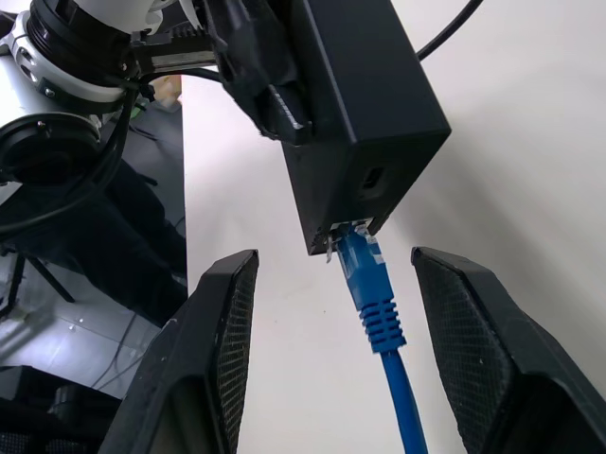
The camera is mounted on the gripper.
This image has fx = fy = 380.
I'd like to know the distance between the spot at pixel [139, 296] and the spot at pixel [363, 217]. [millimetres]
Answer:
approx. 839 millimetres
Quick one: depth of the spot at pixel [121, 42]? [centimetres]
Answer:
approx. 20.0 centimetres
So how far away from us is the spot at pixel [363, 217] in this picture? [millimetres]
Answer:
approx. 94 millimetres
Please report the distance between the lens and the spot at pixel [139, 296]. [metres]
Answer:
approx. 0.830 metres
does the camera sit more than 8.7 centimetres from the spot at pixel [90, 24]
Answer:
yep
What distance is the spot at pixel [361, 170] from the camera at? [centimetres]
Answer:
approx. 7.4 centimetres
